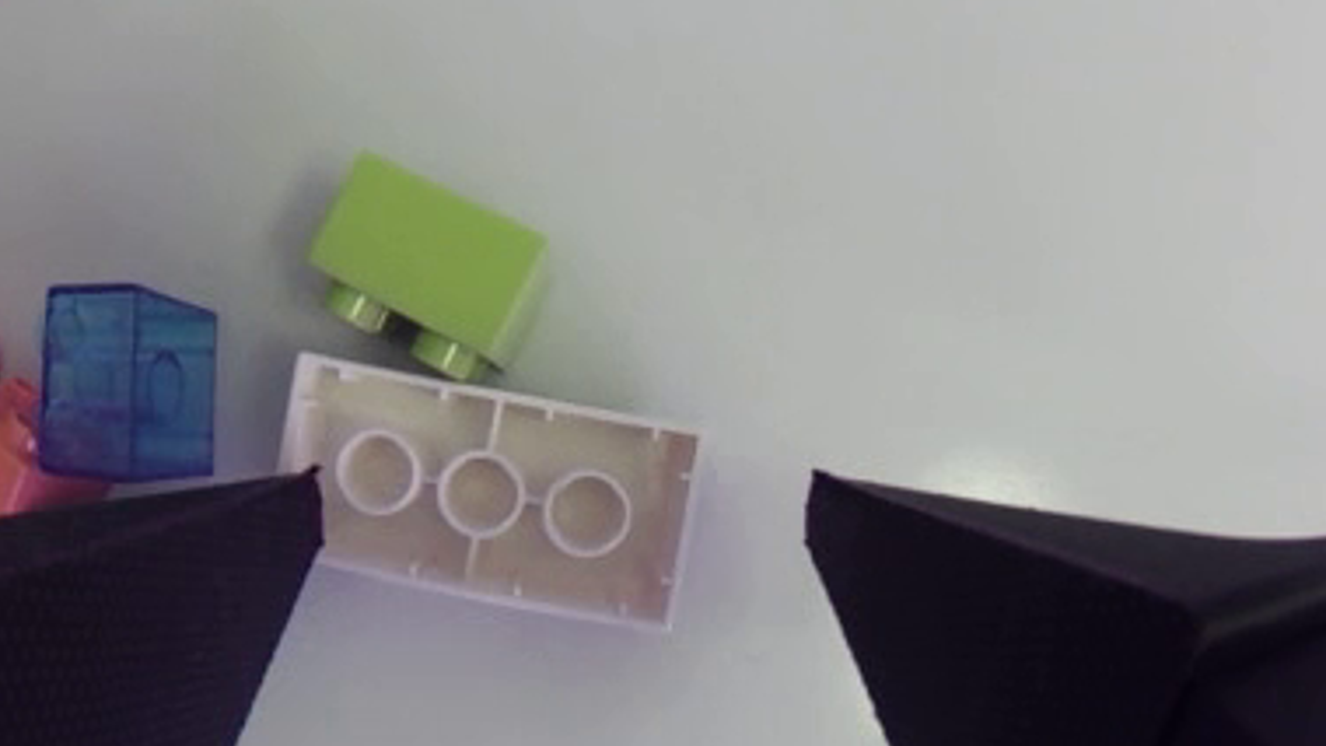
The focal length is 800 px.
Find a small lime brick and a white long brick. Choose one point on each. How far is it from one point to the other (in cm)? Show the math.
Small lime brick: at (432, 264), depth ≈ 11.0 cm
White long brick: at (502, 488), depth ≈ 11.7 cm
Offset in the image plane ≈ 3.5 cm
Depth offset = 11.7 − 11.0 = 0.7 cm
Total distance = √(offset in the image plane² + depth offset²) = √(3.5² + 0.7²) = 3.6 cm
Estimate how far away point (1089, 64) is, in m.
0.151
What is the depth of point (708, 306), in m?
0.141
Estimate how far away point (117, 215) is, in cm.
14.4
